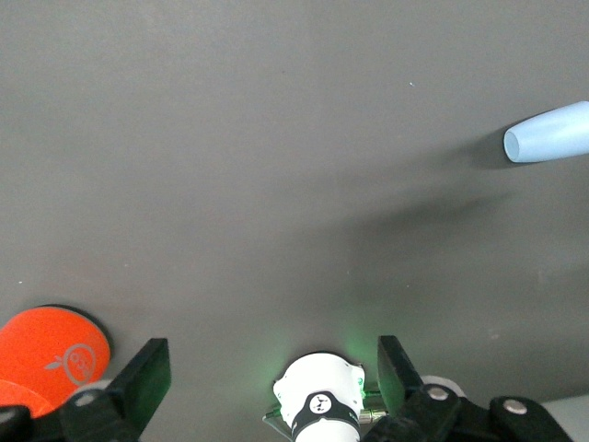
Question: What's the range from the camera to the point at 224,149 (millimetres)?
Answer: 549

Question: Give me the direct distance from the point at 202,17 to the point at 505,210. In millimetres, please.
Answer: 570

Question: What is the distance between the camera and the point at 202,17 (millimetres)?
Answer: 480

